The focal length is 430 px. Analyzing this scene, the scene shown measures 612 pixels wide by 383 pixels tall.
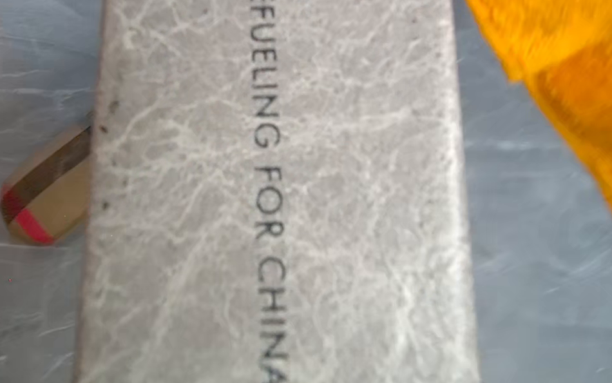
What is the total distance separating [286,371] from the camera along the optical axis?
0.070 metres

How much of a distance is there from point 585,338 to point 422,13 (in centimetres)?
35.2

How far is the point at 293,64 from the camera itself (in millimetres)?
79

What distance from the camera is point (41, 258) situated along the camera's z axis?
301 mm

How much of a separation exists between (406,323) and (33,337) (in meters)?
0.290

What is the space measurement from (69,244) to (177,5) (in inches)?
11.03

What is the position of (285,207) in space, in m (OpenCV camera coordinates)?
(-0.004, 0.002, 0.075)

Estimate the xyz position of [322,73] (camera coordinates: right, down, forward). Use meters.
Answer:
(0.003, -0.021, 0.079)

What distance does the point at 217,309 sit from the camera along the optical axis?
0.233 feet

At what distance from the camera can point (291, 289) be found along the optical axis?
0.239 feet

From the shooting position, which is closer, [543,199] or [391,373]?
[391,373]

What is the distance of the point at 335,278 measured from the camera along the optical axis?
0.074 meters

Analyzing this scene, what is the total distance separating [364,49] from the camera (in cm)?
8.0

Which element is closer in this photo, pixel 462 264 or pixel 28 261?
pixel 462 264

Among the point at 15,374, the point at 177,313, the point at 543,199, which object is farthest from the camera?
the point at 543,199

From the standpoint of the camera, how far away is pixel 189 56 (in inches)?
3.05

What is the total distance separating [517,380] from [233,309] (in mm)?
319
